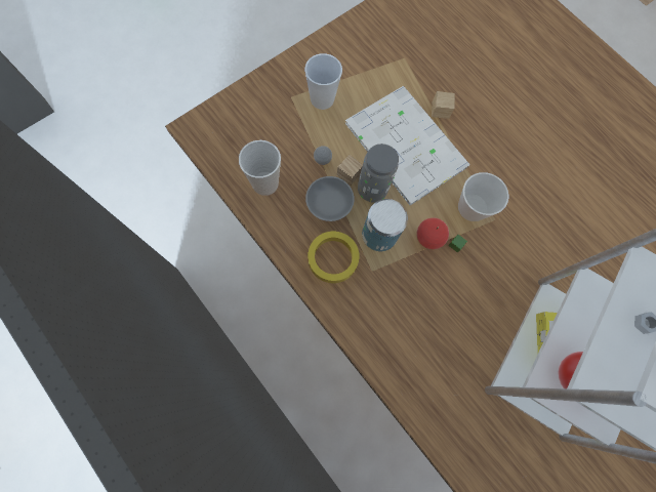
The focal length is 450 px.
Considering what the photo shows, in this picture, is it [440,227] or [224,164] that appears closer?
[440,227]

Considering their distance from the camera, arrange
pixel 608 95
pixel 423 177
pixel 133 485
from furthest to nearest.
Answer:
pixel 608 95, pixel 423 177, pixel 133 485

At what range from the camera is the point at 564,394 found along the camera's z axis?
588 millimetres

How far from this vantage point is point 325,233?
90.7 cm

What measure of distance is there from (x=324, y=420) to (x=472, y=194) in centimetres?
99.8

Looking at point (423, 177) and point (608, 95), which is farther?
point (608, 95)

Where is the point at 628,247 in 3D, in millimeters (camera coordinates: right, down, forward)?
(442, 2, 660)

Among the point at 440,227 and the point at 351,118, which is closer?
the point at 440,227

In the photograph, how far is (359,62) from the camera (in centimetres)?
105.7

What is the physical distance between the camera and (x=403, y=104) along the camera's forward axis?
1013 millimetres

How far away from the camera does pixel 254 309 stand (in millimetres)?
1675

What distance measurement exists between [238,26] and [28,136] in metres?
1.007

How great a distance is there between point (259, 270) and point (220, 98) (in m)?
0.822

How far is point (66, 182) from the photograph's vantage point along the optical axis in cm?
87.0

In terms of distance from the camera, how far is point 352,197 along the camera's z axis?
0.932 meters

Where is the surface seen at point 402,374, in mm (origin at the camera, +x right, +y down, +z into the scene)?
(142, 245, 858)

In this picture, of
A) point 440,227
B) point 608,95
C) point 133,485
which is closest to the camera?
point 133,485

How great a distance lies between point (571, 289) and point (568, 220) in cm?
25.1

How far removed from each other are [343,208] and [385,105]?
0.875 feet

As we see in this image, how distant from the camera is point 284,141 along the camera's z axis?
98.9 centimetres

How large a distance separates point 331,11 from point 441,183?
1477 mm

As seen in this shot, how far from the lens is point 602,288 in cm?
77.2

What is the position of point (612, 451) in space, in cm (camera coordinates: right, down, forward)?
(43.7, 31.5, 69.0)
